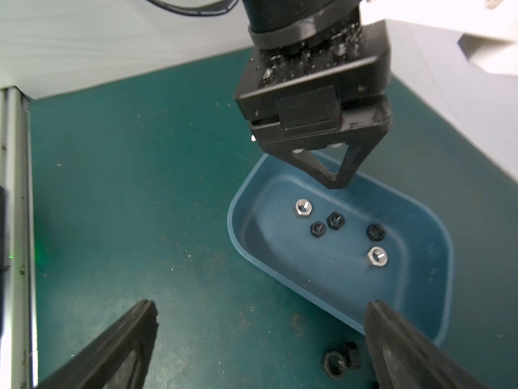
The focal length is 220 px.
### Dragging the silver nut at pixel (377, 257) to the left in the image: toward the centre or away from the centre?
Toward the centre

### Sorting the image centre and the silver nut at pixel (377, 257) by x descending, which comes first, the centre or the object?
The object

